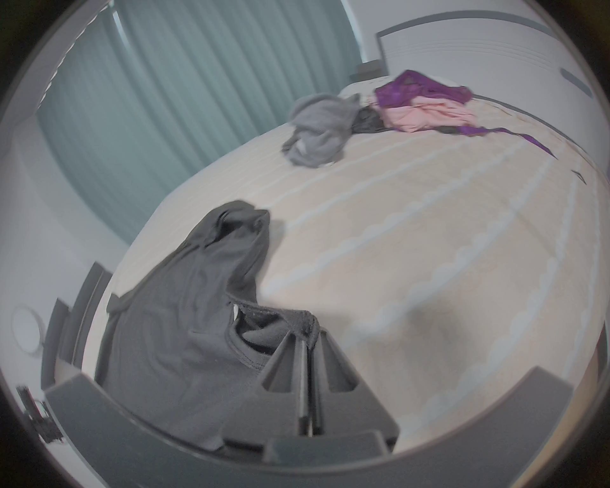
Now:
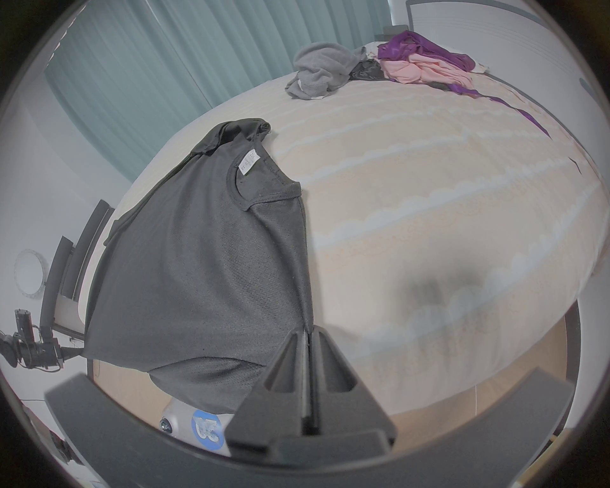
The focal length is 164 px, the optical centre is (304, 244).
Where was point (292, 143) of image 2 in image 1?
[325, 252]
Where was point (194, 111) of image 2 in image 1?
[185, 171]
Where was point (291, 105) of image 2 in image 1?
[296, 176]
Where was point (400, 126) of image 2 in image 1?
[451, 214]
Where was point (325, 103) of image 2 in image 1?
[339, 172]
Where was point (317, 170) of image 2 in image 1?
[381, 313]
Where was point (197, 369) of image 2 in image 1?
out of view
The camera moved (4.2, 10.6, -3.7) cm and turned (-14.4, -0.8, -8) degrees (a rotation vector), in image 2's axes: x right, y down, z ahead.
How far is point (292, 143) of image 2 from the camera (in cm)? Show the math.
In image 1: (325, 252)
Lens distortion: too large to triangulate
Depth by eye ≈ 20.2 cm
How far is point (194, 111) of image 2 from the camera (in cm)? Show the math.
In image 1: (185, 171)
Lens distortion: too large to triangulate
Depth by eye ≈ 107.5 cm
